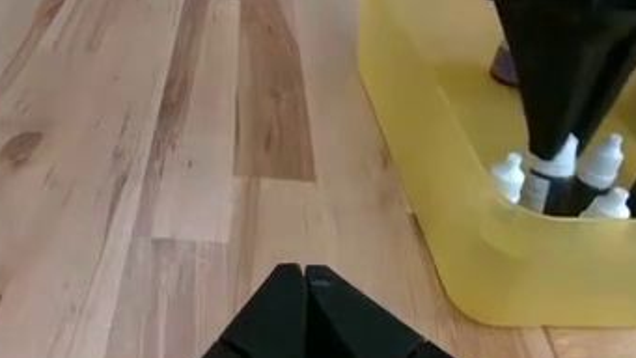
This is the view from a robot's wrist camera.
* **nearer to lens (point [17, 310] / point [478, 127]):** Point [17, 310].
* **d(point [569, 99], point [17, 310]):** 239 mm.
* **3D distance between point [465, 129] and point [60, 129]:** 244 mm.
* **farthest of point [469, 58] and point [569, 99]:** Point [469, 58].
* **distance camera to point [308, 215]:** 297 mm.
* **camera range to point [465, 129]:** 391 mm.
* **depth reading for point [60, 129]:** 318 mm.
